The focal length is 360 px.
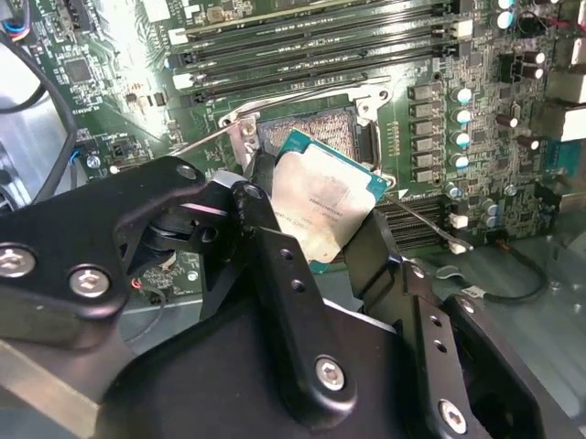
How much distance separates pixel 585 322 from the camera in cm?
19.3

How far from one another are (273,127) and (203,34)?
6.2cm

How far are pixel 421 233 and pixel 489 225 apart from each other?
0.149 ft

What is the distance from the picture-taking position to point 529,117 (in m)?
0.223

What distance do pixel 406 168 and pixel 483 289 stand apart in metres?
0.092

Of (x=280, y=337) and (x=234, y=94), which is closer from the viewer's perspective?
(x=280, y=337)

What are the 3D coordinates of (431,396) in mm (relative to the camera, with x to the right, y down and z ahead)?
(27, 35, 69)

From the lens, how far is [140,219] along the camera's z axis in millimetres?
84

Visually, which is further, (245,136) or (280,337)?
(245,136)

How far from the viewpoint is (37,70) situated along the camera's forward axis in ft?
0.640

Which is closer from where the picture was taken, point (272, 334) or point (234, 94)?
point (272, 334)

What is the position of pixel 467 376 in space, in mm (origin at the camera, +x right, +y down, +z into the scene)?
(49, 45, 101)

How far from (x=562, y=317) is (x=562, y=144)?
10.6 cm

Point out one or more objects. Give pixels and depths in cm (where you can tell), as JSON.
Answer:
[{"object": "cpu", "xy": [320, 206], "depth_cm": 14.5}, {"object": "socket", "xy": [311, 128]}]

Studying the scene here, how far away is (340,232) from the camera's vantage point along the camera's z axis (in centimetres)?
15.1

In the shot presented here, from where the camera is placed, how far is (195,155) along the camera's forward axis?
0.747 feet

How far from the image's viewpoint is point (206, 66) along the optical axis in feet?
0.660

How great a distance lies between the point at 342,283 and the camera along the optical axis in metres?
0.258
